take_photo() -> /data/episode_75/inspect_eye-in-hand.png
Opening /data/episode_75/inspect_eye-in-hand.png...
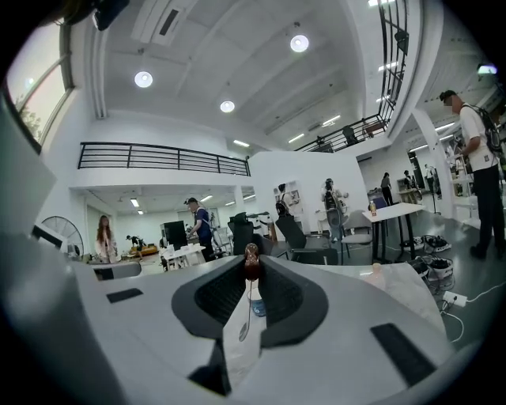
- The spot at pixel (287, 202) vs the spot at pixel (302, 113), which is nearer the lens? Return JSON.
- {"value": "spot at pixel (287, 202)"}
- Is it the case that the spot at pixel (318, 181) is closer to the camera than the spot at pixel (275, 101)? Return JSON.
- {"value": true}
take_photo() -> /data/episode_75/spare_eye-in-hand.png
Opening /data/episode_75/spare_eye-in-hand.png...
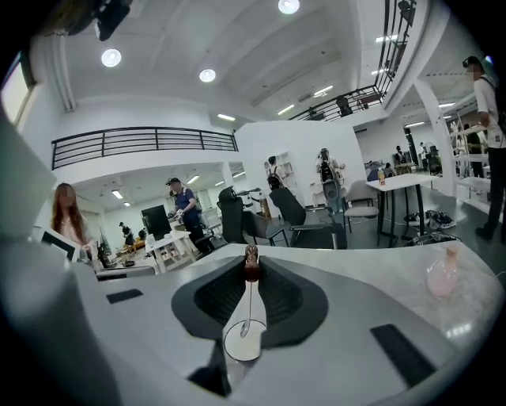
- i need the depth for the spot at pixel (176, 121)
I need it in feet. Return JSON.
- {"value_ft": 10.1}
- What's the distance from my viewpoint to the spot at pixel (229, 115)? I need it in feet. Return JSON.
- {"value_ft": 15.8}
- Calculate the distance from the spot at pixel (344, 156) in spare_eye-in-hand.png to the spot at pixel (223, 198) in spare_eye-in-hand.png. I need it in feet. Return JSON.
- {"value_ft": 9.5}
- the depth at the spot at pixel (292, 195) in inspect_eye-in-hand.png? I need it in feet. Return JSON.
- {"value_ft": 11.8}
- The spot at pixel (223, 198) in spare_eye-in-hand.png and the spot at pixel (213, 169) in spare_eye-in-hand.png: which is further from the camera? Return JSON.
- {"value": "spot at pixel (213, 169) in spare_eye-in-hand.png"}
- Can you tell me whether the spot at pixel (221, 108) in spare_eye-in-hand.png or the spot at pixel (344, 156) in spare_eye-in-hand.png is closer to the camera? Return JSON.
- {"value": "spot at pixel (344, 156) in spare_eye-in-hand.png"}
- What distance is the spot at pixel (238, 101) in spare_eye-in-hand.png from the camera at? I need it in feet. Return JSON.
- {"value_ft": 16.1}
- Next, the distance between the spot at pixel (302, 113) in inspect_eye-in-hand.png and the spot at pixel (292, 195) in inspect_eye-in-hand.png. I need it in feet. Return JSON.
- {"value_ft": 15.9}
